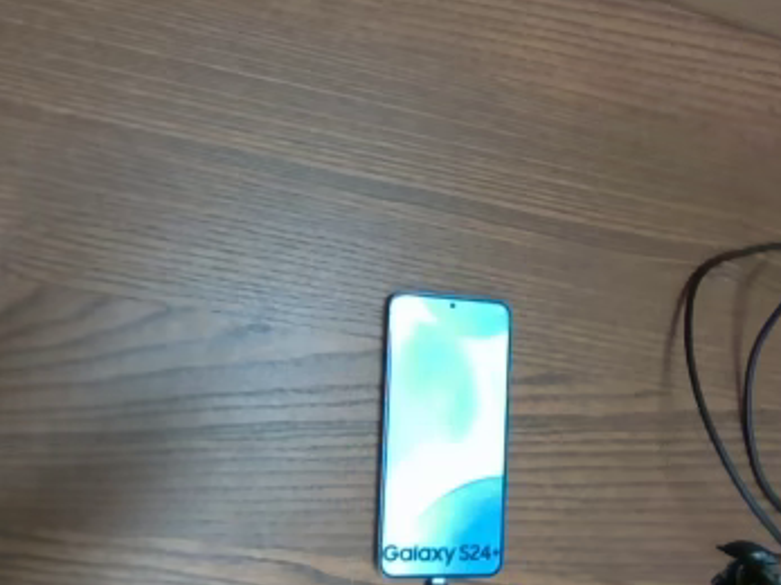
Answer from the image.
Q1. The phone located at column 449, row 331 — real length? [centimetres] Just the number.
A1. 16

